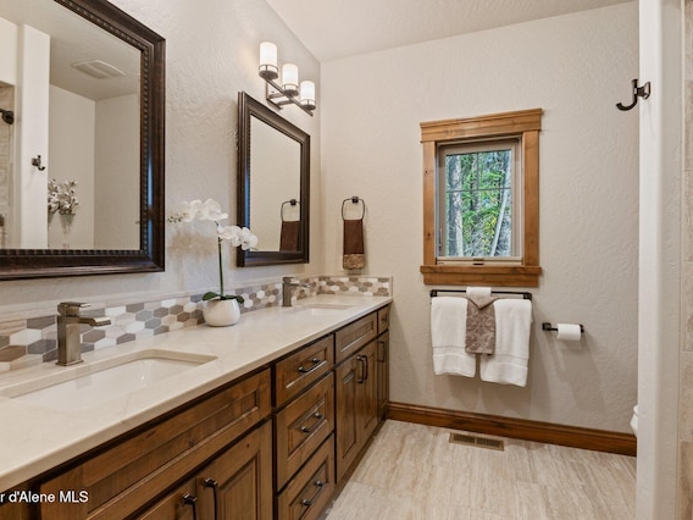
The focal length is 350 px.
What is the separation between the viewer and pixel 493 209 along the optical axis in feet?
7.84

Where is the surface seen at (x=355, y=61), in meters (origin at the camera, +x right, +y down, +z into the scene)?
(0.07, -1.49, 2.62)

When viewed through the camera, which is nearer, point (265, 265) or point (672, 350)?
point (672, 350)

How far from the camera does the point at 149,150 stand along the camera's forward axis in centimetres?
132

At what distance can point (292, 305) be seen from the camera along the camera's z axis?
2192 millimetres

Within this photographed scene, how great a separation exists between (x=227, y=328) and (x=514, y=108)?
217 centimetres

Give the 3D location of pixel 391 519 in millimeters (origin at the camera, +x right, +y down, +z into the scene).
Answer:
(201, 1159, 1562)

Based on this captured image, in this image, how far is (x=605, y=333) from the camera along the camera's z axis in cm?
210

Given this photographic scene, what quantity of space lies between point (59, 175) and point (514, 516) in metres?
2.21

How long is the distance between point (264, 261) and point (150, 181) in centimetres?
78

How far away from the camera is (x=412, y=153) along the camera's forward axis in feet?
8.14

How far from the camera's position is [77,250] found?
1101 mm

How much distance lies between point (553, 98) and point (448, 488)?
234 centimetres

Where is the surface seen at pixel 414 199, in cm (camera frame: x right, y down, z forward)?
(48, -43, 248)

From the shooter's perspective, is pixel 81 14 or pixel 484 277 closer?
pixel 81 14

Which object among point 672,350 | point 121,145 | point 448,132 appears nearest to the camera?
point 672,350

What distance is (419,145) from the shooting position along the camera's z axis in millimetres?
2464

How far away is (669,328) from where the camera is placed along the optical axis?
104 centimetres

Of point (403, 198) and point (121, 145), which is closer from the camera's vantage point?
point (121, 145)

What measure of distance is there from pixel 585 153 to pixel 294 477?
92.1 inches

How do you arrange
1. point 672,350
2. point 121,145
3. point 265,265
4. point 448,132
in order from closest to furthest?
point 672,350 → point 121,145 → point 265,265 → point 448,132

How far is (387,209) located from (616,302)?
1541 millimetres

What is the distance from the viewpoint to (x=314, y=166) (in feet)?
8.66
